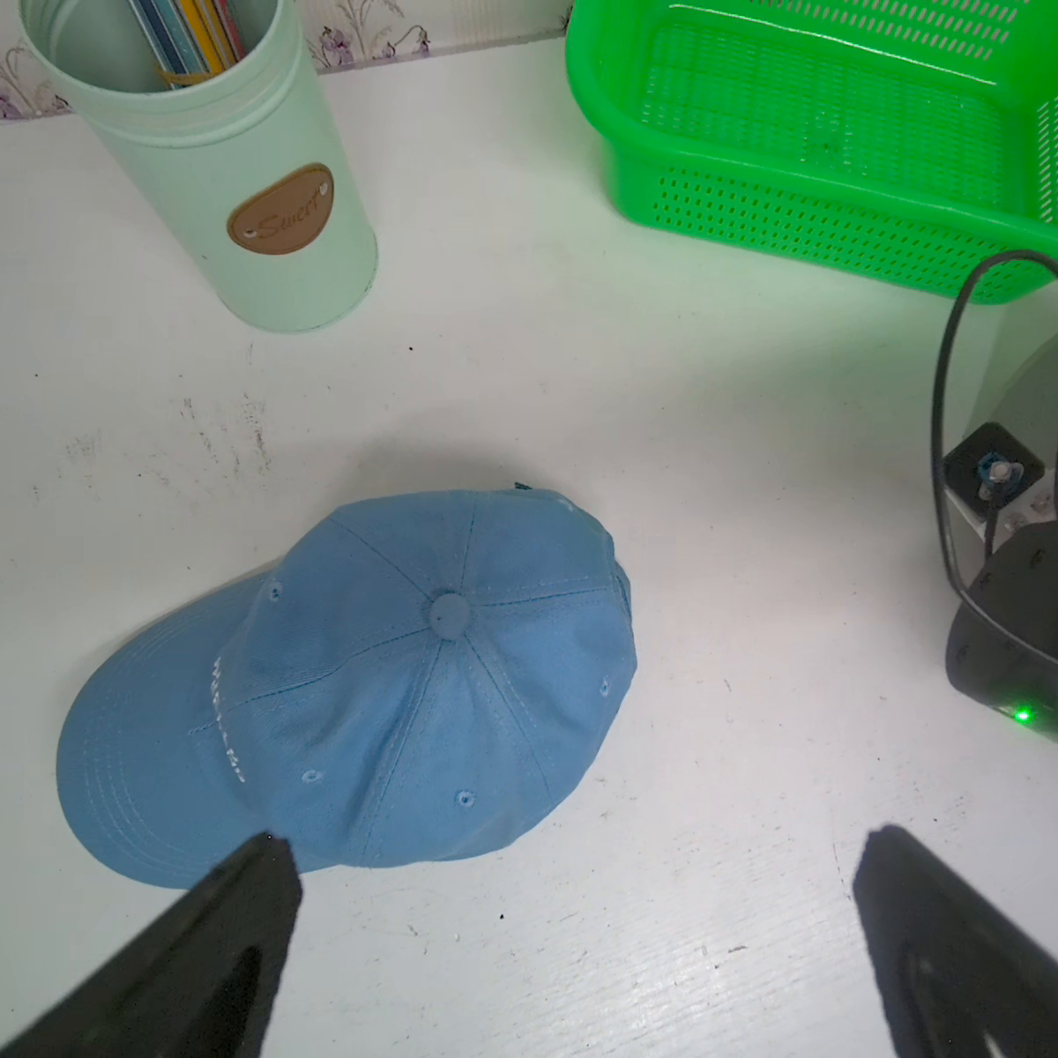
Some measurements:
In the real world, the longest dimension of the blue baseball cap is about 274 mm.
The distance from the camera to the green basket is 360 mm.
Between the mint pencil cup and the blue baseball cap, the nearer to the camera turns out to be the blue baseball cap.
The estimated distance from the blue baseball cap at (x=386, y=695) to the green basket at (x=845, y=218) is 357 mm.
